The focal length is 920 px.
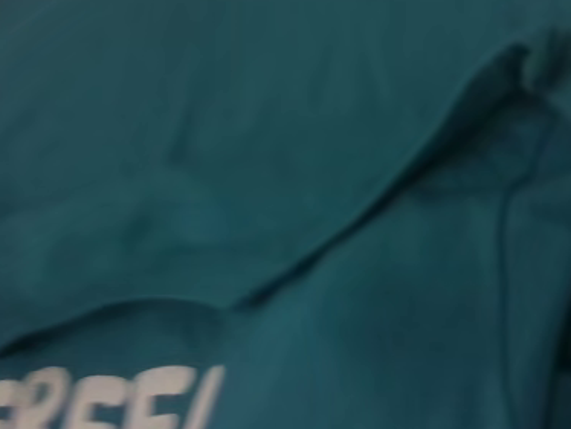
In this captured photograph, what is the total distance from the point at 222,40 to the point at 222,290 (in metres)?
0.165

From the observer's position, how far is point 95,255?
19.30 inches

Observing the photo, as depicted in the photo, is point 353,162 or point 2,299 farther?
point 2,299

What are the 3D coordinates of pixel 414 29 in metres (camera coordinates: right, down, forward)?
(0.060, -0.086, 0.427)

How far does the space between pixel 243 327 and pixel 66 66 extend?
0.934ft

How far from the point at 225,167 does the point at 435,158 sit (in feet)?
0.410

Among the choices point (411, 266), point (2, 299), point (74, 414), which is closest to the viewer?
point (411, 266)

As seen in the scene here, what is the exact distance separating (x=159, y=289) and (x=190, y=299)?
0.077 ft

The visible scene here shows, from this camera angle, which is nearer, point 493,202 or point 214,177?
point 493,202

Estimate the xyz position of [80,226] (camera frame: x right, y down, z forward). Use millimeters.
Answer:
(-112, 7, 511)

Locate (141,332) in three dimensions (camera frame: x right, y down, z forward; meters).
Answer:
(-0.068, 0.055, 0.440)

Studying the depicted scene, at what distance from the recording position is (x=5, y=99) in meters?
0.637

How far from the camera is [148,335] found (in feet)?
1.429

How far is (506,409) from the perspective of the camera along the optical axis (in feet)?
0.992

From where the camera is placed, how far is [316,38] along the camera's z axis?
1.531ft

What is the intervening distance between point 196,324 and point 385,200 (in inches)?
4.16

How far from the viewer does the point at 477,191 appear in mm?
358

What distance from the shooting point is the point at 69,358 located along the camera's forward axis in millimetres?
462

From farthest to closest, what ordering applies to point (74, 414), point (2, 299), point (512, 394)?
1. point (2, 299)
2. point (74, 414)
3. point (512, 394)

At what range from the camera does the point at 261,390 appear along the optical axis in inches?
14.67

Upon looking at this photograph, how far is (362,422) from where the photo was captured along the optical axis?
1.088ft

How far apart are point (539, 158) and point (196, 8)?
272 millimetres
